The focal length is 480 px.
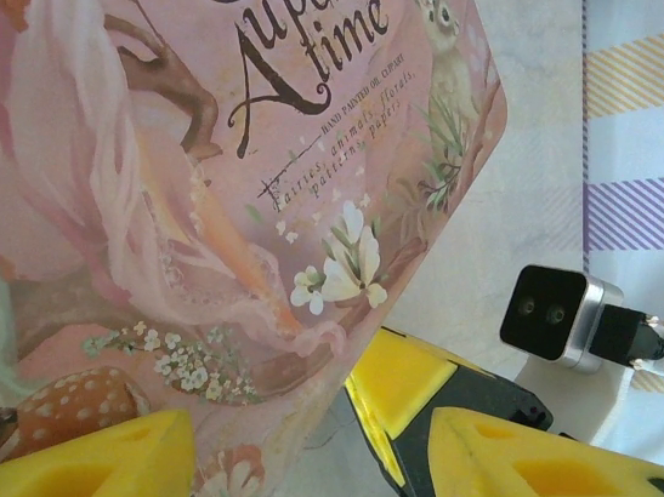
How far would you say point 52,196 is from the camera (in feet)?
0.253

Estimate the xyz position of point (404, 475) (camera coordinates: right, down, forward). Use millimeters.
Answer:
(26, 81, 169)

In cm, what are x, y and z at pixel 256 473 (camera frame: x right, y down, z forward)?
(-1.7, 5.2, 10.9)

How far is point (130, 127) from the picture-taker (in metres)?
0.087

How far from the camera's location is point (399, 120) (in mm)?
150

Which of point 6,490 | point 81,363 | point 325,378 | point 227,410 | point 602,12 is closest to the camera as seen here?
point 6,490

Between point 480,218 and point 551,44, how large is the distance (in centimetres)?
25.6

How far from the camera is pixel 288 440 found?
11.6cm

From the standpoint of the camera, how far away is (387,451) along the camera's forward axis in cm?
18.4

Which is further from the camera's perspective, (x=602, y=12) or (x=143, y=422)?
(x=602, y=12)

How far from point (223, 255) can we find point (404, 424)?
0.097 meters

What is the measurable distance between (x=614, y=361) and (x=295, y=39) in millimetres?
181

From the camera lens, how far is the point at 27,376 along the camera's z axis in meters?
0.074

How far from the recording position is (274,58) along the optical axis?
11.3cm

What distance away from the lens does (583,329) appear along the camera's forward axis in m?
0.209

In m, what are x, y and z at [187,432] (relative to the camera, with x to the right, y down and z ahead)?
(-0.027, 0.034, 0.087)

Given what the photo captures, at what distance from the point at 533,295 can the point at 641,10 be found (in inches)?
22.90

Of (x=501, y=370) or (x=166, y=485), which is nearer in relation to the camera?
(x=166, y=485)

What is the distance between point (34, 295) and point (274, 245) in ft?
0.173

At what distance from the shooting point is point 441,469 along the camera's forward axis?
8.7 centimetres

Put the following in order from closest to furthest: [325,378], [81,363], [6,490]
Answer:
1. [6,490]
2. [81,363]
3. [325,378]

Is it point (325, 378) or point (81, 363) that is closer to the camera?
point (81, 363)
